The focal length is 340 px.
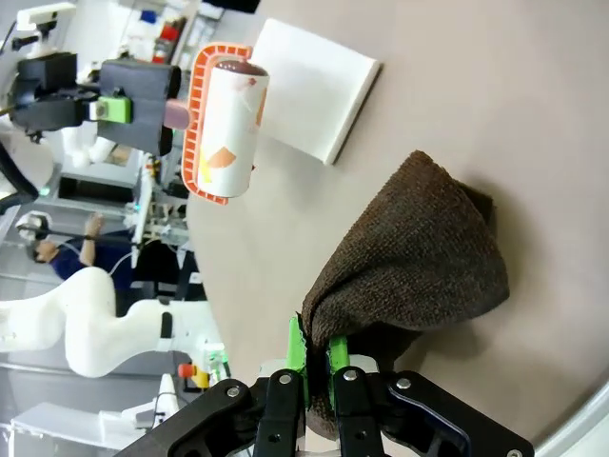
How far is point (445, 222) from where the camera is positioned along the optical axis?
130 mm

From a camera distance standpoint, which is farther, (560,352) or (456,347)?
(456,347)

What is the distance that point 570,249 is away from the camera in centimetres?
14.2

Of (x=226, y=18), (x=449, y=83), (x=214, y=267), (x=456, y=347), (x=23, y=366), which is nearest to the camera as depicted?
(x=456, y=347)

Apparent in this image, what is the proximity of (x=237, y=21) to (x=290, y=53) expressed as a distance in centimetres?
418.7

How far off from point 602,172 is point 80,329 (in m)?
0.705

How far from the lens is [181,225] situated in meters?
2.269

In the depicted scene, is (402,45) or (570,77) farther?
(402,45)

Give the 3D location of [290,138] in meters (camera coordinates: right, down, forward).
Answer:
(-0.013, -0.091, 0.323)

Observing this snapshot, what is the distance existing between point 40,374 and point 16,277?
1.085 meters

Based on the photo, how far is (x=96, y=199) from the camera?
458.6 cm

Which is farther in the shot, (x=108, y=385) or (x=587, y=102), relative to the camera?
(x=108, y=385)

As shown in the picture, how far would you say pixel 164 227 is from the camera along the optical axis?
218.6cm

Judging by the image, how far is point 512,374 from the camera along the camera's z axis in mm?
158

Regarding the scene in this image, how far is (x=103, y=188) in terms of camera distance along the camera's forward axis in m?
4.598

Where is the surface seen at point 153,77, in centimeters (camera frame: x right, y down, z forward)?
(-12.9, -13.4, 25.9)

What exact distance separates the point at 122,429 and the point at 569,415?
1.093 m

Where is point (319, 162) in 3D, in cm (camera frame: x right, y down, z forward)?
(1.5, -7.2, 34.5)

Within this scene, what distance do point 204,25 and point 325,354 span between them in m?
5.156

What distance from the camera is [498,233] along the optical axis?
0.181 metres

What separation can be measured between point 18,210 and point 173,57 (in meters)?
3.443

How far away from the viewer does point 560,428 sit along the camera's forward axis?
0.408 ft

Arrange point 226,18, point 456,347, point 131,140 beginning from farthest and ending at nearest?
point 226,18
point 131,140
point 456,347
